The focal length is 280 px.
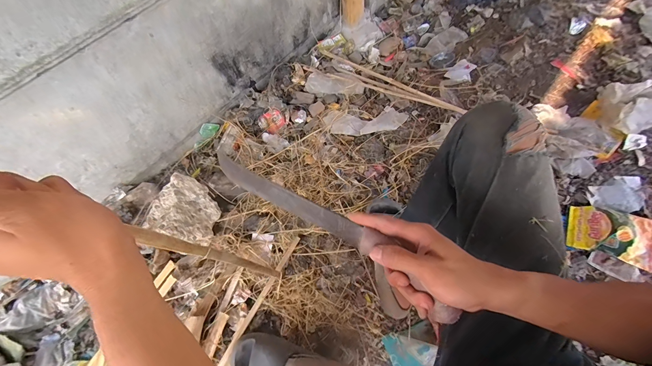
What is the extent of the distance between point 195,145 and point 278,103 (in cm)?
34.7

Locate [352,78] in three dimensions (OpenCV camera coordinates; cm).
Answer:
(10.7, -41.5, 109.3)

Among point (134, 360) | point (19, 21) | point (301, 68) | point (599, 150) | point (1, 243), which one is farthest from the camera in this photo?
point (301, 68)

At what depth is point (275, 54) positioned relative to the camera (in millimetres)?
1064

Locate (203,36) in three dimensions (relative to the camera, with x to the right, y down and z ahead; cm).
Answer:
(-36.8, -43.9, 82.5)

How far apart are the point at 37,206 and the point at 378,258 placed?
28.2 cm

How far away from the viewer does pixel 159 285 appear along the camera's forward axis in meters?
0.787

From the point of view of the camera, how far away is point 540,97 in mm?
908

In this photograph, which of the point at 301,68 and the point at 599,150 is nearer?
the point at 599,150

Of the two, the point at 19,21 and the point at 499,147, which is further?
the point at 19,21

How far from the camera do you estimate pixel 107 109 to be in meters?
0.739

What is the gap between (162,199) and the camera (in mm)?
834

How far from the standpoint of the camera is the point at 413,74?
42.11 inches

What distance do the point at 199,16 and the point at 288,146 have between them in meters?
0.457

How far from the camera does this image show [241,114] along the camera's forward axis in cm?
101.8

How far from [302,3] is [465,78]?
65.2 centimetres

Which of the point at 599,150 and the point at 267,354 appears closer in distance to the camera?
the point at 267,354

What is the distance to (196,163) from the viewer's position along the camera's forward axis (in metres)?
0.971

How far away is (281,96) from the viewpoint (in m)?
1.065

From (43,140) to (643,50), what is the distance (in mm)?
1787

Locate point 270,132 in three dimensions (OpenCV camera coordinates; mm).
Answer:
(-216, -195, 1066)

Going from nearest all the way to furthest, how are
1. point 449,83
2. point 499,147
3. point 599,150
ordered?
point 499,147, point 599,150, point 449,83

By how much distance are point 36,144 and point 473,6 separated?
154.6cm
